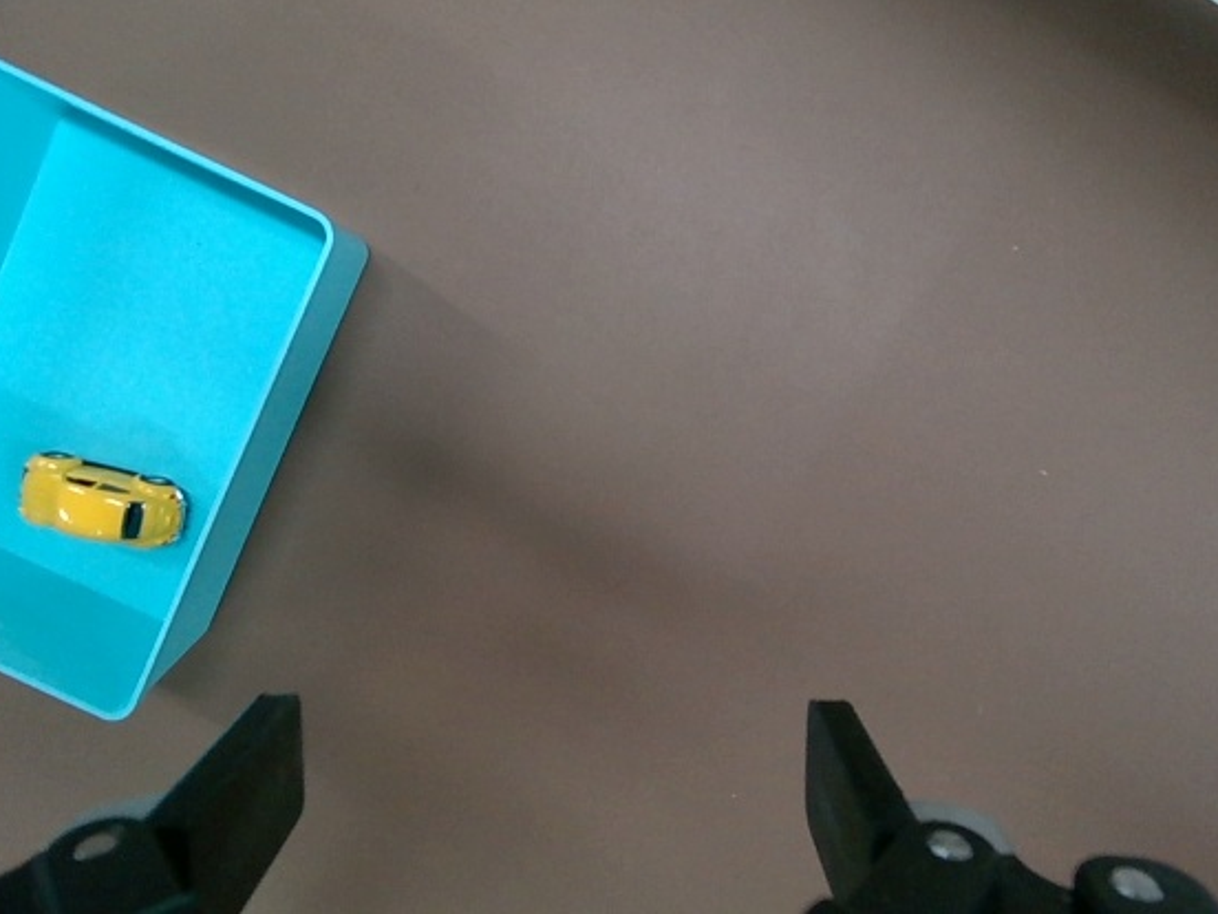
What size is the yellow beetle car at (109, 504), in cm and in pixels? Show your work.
Actual size ≈ 10.2 cm
Opposite edges: (23, 483), (184, 523)
Apparent size = √((184 - 23)² + (523 - 483)²) = 166 px
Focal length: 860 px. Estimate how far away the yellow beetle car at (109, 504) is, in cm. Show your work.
Depth = focal length · actual size / apparent size = 860 · 10.2 / 166 = 52.8 cm
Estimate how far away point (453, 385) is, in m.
0.575
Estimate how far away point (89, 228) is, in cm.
56.7
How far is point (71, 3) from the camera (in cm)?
55.3
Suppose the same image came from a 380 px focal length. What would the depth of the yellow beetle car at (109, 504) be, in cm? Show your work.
Depth = focal length · actual size / apparent size = 380 · 10.2 / 166 = 23.3 cm
